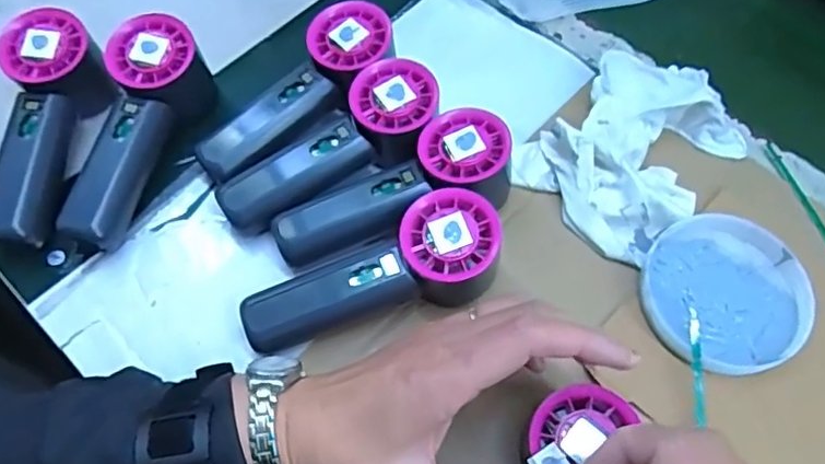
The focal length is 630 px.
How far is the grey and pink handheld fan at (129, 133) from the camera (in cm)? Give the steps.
Endpoints: (171, 15), (105, 252)
Actual size ≈ 16.0 cm
Size in pixels = sqrt((171 - 105)^2 + (252 - 15)^2) = 246 px
Depth = focal length * actual size / size in pixels = 630 * 16.0 / 246 = 41.0 cm
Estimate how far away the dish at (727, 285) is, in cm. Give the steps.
Endpoints: (640, 297), (815, 297)
Actual size ≈ 11.0 cm
Size in pixels = 815 - 640 = 175 px
Depth = focal length * actual size / size in pixels = 630 * 11.0 / 175 = 39.6 cm
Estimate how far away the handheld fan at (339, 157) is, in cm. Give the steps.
Endpoints: (224, 214), (430, 72)
Actual size ≈ 16.2 cm
Size in pixels = sqrt((430 - 224)^2 + (214 - 72)^2) = 250 px
Depth = focal length * actual size / size in pixels = 630 * 16.2 / 250 = 40.8 cm
